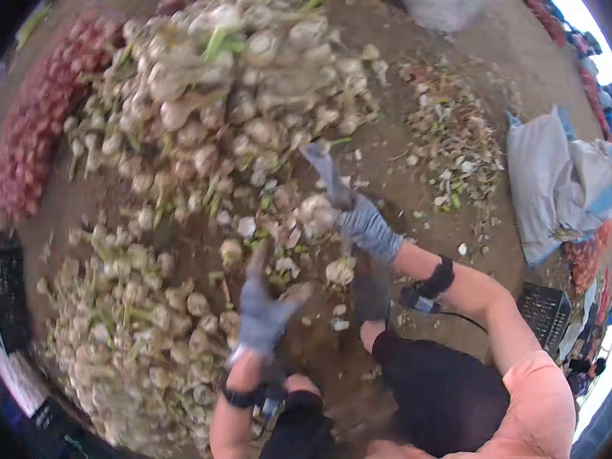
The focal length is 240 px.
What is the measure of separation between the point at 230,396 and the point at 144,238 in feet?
1.46

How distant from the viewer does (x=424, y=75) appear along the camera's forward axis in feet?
1.57

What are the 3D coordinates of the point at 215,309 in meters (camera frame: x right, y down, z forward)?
(-0.205, 0.179, 0.479)

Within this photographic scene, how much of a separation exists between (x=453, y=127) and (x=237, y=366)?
685 mm

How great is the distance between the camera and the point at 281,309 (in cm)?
29.1

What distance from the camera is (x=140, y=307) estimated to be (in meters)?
0.38

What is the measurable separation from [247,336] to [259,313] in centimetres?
3.6

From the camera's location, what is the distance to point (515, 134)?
0.53 m

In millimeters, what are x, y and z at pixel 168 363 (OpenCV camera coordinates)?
(-313, 298, 399)

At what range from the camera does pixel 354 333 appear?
520 mm

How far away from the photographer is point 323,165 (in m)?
0.31

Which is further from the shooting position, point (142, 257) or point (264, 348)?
point (142, 257)

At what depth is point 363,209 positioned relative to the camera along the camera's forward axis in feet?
1.07

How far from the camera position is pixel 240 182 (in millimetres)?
469

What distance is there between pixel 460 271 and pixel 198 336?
19.68 inches

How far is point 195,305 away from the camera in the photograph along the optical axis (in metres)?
0.45

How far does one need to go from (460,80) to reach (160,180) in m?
0.85

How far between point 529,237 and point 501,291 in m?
0.58

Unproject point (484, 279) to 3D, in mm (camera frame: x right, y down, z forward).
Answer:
(268, 75, 273)

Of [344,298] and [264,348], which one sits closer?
[264,348]
